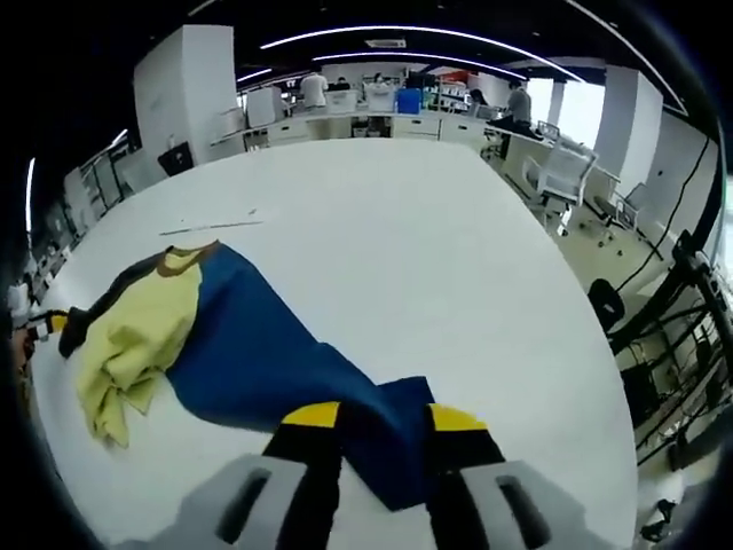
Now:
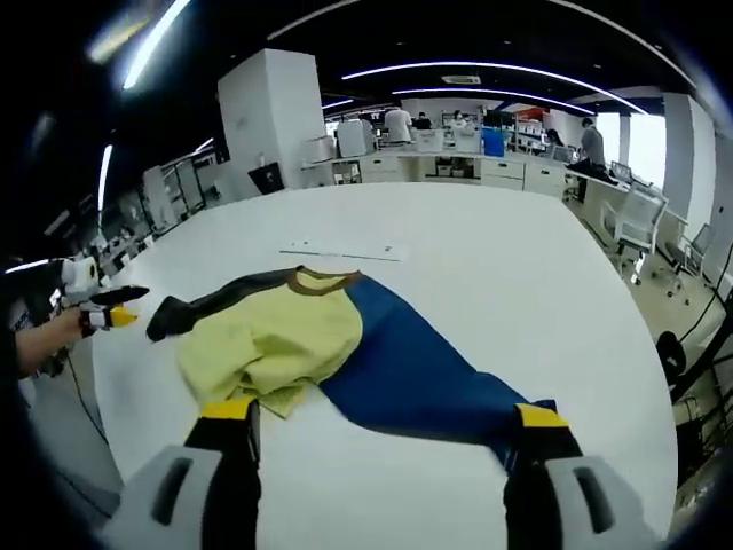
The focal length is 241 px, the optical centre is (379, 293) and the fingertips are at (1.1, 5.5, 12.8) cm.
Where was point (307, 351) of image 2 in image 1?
[144, 338]
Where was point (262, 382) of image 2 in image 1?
[120, 378]
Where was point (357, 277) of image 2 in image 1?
[215, 248]
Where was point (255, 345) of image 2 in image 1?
[112, 340]
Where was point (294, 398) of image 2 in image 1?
[149, 392]
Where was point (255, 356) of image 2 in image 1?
[113, 353]
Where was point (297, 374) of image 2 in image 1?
[141, 364]
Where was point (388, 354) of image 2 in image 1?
[227, 329]
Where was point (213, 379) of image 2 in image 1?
[83, 383]
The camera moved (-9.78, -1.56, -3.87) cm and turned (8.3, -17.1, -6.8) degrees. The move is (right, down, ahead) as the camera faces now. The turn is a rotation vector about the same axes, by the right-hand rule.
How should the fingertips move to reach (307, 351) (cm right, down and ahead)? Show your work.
Same point in image 1: (144, 338)
Lens distortion: too large to triangulate
Depth by eye ≈ 23.0 cm
Right of the camera ≈ -7.2 cm
Down from the camera ≈ 5.8 cm
From the fingertips = (right, down, depth) - fingertips = (-7.2, 5.8, 23.0) - (1.1, 5.5, 12.8) = (-8.3, 0.3, 10.2) cm
Between the fingers? no
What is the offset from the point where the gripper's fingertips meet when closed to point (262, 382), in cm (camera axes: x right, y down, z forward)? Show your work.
Same point in image 1: (120, 378)
Lens distortion: too large to triangulate
Depth by eye ≈ 21.1 cm
Right of the camera ≈ -11.7 cm
Down from the camera ≈ 9.0 cm
From the fingertips = (right, down, depth) - fingertips = (-11.7, 9.0, 21.1) - (1.1, 5.5, 12.8) = (-12.8, 3.5, 8.3) cm
Between the fingers? no
